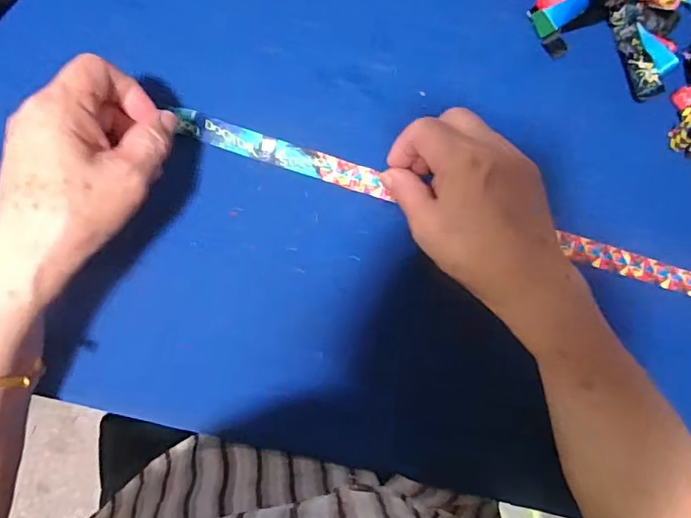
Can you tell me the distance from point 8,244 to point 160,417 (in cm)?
16.3

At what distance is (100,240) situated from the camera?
0.968 feet

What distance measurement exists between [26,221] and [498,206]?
0.824 ft

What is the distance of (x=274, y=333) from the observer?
15.25 inches

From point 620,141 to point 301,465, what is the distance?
0.38 meters

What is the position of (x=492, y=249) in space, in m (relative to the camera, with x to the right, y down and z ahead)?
(0.084, -0.006, 0.291)

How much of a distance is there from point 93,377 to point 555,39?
1.423ft

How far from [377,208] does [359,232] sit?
0.02 meters

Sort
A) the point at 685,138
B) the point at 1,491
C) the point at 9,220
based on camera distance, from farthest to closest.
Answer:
the point at 685,138 → the point at 1,491 → the point at 9,220

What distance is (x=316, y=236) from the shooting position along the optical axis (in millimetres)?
388

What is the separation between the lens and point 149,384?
37.6 cm

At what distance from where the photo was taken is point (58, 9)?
0.39 m

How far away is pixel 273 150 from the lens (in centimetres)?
39.3

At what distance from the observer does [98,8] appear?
0.40 metres

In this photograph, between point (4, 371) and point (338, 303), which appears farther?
point (338, 303)

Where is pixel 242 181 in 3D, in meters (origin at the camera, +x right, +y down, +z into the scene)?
(-0.076, -0.058, 0.388)

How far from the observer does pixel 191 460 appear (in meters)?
0.39

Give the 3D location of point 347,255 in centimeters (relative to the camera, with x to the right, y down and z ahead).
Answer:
(0.2, -0.3, 38.6)

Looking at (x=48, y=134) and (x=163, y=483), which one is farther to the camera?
(x=163, y=483)

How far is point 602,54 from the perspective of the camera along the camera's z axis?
42.2 cm

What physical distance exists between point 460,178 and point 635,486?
21.9 cm

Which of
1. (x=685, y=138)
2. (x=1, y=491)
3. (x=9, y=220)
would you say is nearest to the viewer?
(x=9, y=220)

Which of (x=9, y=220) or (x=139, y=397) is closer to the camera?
(x=9, y=220)
